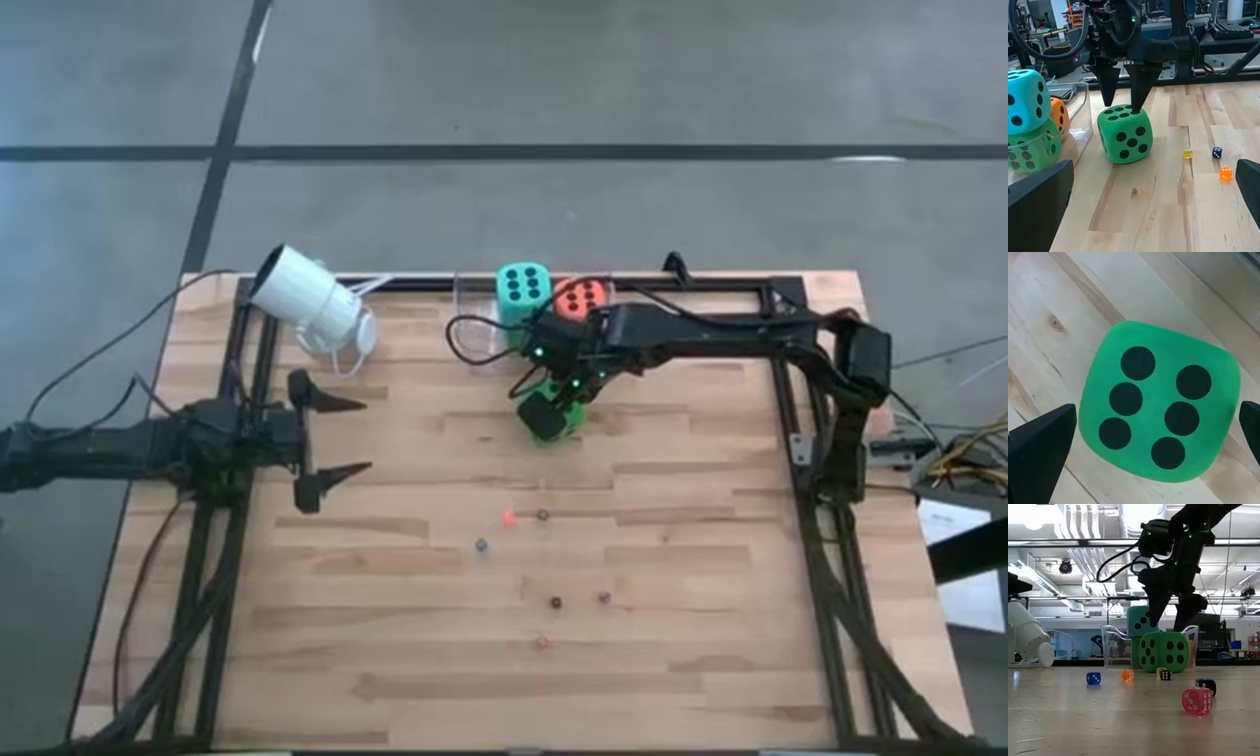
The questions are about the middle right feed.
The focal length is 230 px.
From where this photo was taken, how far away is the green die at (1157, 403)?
0.114m
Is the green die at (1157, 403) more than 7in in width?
Nope
